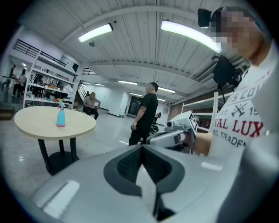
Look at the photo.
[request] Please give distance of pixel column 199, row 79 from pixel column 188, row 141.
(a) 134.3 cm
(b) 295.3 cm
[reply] (b) 295.3 cm
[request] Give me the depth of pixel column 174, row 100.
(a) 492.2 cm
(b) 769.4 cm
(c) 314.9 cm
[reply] (a) 492.2 cm
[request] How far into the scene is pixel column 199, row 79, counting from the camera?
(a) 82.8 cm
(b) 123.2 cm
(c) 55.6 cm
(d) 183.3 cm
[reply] (d) 183.3 cm
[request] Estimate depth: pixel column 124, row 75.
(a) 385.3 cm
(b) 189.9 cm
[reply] (a) 385.3 cm
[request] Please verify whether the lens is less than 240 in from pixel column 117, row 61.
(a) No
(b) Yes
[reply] (b) Yes
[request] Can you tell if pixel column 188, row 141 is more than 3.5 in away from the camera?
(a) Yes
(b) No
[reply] (a) Yes
